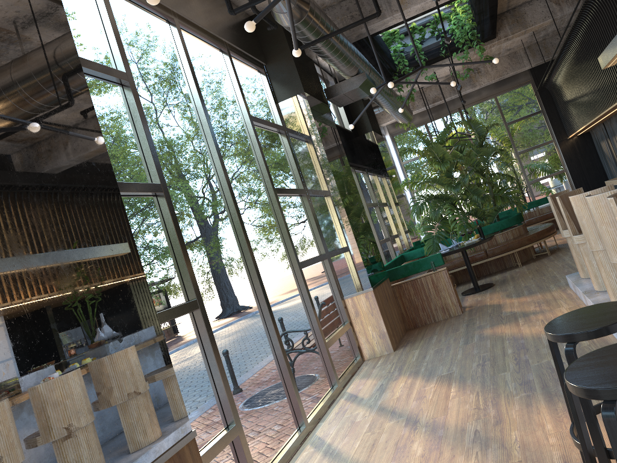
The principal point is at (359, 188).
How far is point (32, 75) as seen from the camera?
2.29 meters

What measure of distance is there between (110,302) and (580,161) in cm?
1287

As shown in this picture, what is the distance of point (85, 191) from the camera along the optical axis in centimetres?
236

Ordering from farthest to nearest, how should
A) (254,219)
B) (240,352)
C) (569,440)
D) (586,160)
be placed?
(586,160)
(254,219)
(240,352)
(569,440)

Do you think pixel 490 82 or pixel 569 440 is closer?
pixel 569 440

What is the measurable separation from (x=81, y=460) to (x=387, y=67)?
8.26 metres

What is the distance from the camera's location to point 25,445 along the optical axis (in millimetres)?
1700

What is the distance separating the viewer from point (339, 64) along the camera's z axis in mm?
6713

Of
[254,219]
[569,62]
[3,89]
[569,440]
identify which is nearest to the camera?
[3,89]

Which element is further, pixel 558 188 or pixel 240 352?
pixel 558 188

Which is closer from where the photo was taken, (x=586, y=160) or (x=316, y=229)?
(x=316, y=229)

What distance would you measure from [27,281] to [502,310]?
5483mm

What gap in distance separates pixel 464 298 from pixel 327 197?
10.1ft

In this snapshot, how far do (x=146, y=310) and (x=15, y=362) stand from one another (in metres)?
0.71

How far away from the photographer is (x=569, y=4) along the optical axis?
378 inches

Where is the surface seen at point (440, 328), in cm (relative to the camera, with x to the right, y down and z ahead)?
(100, 173, 660)

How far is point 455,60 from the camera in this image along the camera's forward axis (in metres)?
10.2

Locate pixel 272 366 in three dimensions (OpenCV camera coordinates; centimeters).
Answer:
(-70, 143, 431)

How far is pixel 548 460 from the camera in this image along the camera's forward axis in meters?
2.69

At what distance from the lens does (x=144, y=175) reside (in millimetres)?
3577

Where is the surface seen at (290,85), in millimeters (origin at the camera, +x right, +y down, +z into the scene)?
(-846, -1268, 6563)

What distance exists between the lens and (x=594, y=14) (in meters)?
7.87

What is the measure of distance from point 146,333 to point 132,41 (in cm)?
251
